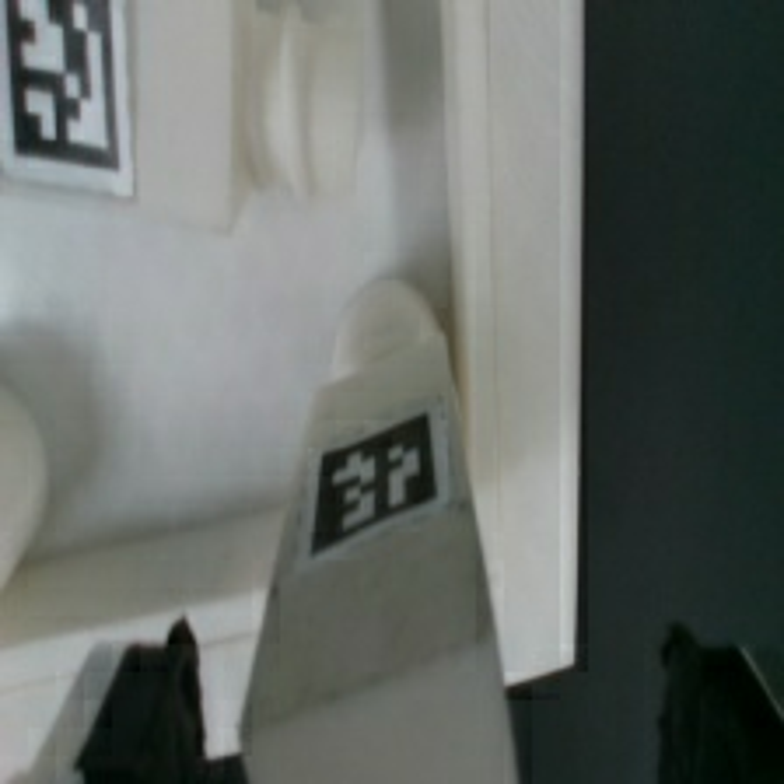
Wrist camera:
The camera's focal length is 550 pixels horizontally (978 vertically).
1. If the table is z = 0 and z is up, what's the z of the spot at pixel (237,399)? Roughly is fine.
It's 0 cm up.
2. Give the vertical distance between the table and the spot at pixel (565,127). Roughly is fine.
It's 3 cm up.
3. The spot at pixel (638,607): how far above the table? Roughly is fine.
It's 0 cm up.
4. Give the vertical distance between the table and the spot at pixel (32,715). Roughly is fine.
Its height is 2 cm.
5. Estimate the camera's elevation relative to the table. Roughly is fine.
It's 15 cm up.
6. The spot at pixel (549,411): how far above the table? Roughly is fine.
It's 3 cm up.
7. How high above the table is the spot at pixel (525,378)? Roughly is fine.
Its height is 3 cm.
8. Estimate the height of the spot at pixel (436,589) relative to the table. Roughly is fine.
Its height is 9 cm.
